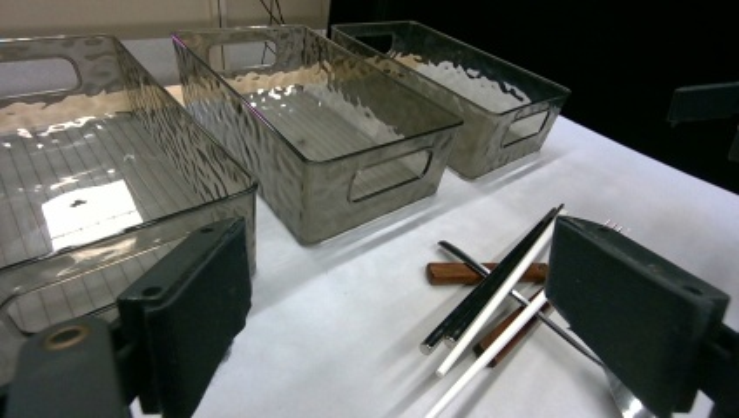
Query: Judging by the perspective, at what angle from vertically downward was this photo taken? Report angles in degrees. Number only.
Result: 51
